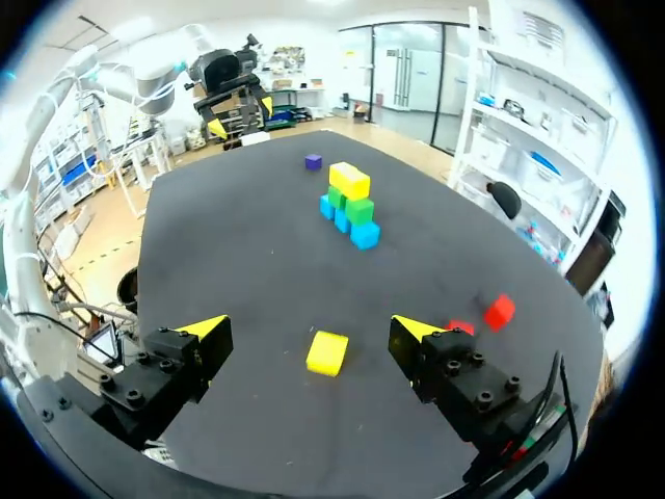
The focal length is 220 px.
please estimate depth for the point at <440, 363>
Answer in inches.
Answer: 2.2 inches, roughly.
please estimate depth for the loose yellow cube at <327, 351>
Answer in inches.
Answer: 6.9 inches, roughly.
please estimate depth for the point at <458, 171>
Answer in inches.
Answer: 53.0 inches, roughly.
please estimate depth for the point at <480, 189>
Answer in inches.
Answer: 49.9 inches, roughly.
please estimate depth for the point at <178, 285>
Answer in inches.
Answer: 10.2 inches, roughly.
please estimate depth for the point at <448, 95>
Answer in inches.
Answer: 101.3 inches, roughly.
